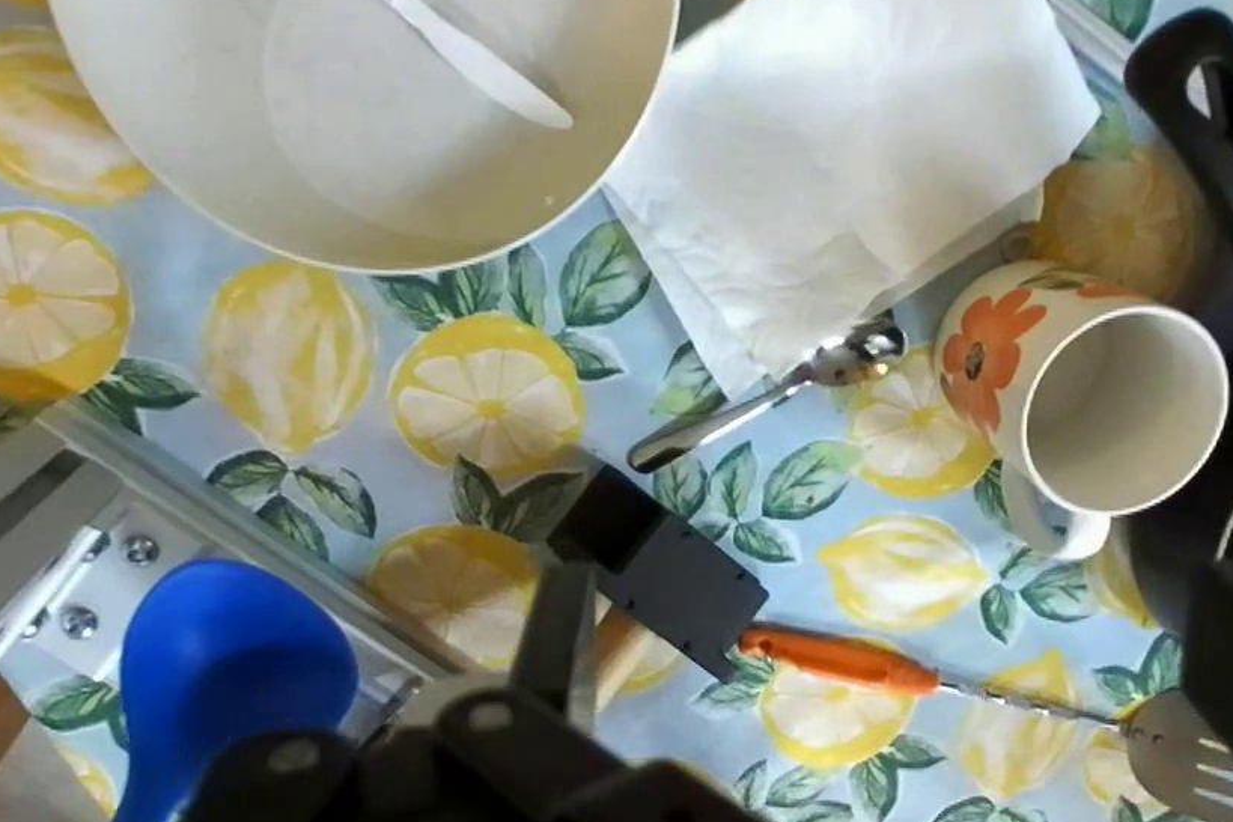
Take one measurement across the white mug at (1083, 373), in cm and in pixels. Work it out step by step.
Physical span ≈ 11.0 cm
Edge pixels: (1027, 262), (1149, 505)
Span in pixels = √((1149 - 1027)² + (505 - 262)²) = 272 px
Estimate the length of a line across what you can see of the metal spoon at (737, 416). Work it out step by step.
Physical span ≈ 13.2 cm
Edge pixels: (632, 469), (903, 334)
Span in pixels = √((903 - 632)² + (469 - 334)²) = 303 px
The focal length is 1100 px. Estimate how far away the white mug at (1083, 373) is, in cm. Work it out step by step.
Distance = focal length × physical span / span in pixels = 1100 × 11.0 / 272 = 44.5 cm
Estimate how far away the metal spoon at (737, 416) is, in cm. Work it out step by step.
Distance = focal length × physical span / span in pixels = 1100 × 13.2 / 303 = 47.9 cm
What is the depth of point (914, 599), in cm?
54.2
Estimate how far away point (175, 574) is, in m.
0.41
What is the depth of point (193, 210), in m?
0.43
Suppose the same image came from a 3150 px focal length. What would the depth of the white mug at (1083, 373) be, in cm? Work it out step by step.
Distance = focal length × physical span / span in pixels = 3150 × 11.0 / 272 = 127.4 cm
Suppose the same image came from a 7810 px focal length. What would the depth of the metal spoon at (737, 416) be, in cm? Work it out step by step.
Distance = focal length × physical span / span in pixels = 7810 × 13.2 / 303 = 340.2 cm
